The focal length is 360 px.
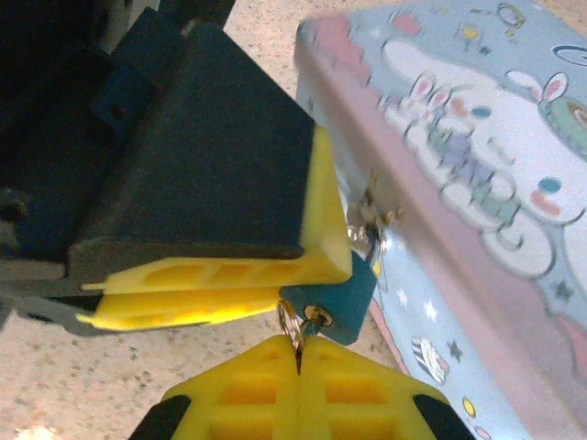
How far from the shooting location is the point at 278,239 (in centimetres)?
6.3

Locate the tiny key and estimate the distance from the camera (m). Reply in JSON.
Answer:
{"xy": [310, 324], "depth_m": 0.094}

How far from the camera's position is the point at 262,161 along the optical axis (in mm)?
70

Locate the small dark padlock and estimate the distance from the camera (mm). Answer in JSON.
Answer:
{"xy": [345, 303], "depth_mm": 93}

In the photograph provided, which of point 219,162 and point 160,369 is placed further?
point 160,369

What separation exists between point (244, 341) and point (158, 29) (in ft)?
0.415

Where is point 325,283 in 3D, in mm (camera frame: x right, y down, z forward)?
(8, 15, 91)

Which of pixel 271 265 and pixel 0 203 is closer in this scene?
pixel 0 203

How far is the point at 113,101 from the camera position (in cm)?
6.3

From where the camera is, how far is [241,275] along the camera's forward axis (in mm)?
70

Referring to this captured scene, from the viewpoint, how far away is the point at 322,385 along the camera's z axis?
69 mm

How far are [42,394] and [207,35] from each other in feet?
0.509

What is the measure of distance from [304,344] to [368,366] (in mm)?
17

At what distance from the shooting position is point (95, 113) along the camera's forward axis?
2.40 inches

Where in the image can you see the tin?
[477, 183]

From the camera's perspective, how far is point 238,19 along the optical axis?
11.26 inches

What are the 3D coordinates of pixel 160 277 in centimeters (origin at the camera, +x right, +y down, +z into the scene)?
(-2.3, 0.9, 6.1)

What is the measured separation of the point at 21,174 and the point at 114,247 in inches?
0.83

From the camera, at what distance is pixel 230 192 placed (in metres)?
0.061

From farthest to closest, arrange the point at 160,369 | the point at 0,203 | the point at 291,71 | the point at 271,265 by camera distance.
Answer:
the point at 291,71
the point at 160,369
the point at 271,265
the point at 0,203
